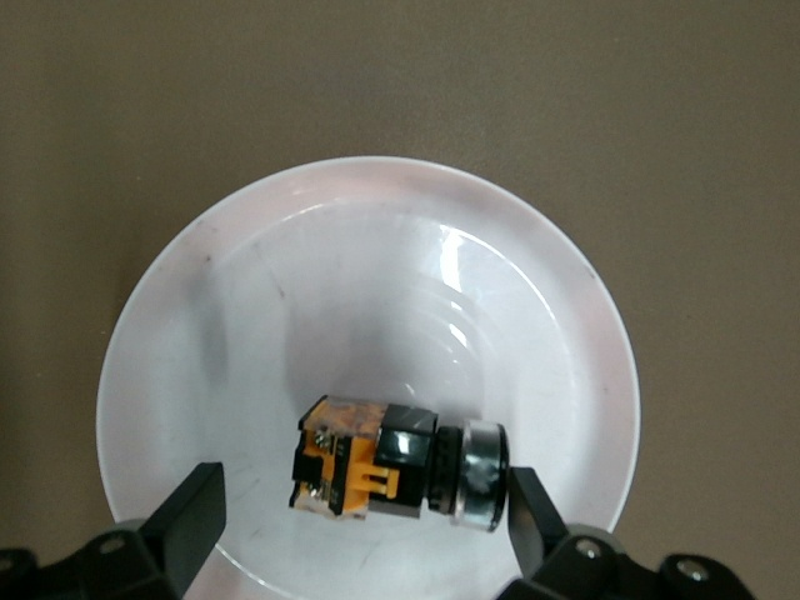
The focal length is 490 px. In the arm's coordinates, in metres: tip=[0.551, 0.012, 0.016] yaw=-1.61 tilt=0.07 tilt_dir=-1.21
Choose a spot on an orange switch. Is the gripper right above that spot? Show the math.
Orange switch: at (400, 469)
Going straight down, the gripper lands at: (371, 478)
Offset right in the picture ≈ 0.009 m
Offset up in the picture ≈ 0.012 m
Picture right, in the arm's axes = (cos(yaw), sin(yaw)) = (cos(-1.61), sin(-1.61)) = (-0.039, -0.999)
Picture up, in the arm's axes = (-sin(yaw), cos(yaw)) = (0.999, -0.039)
Move = offset right × picture right + offset up × picture up = 0.009 × (-0.039, -0.999) + 0.012 × (0.999, -0.039) = (0.012, -0.009) m
Target = tip + move = (0.551, 0.012) + (0.012, -0.009) = (0.563, 0.003) m
Length of the move = √(0.012² + (-0.009)²) = 0.015 m
Lined up (within 0.02 m)? 0.015 < 0.02, so yes
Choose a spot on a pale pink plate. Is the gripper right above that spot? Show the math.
Pale pink plate: at (375, 275)
Going straight down, the gripper lands at: (371, 478)
Offset right in the picture ≈ 0.002 m
Offset up in the picture ≈ 0.068 m
Picture right, in the arm's axes = (cos(yaw), sin(yaw)) = (cos(-1.61), sin(-1.61)) = (-0.039, -0.999)
Picture up, in the arm's axes = (-sin(yaw), cos(yaw)) = (0.999, -0.039)
Move = offset right × picture right + offset up × picture up = 0.002 × (-0.039, -0.999) + 0.068 × (0.999, -0.039) = (0.068, -0.005) m
Target = tip + move = (0.551, 0.012) + (0.068, -0.005) = (0.619, 0.007) m
Length of the move = √(0.068² + (-0.005)²) = 0.068 m
Lined up (within 0.02 m)? 0.068 ≥ 0.02, so no
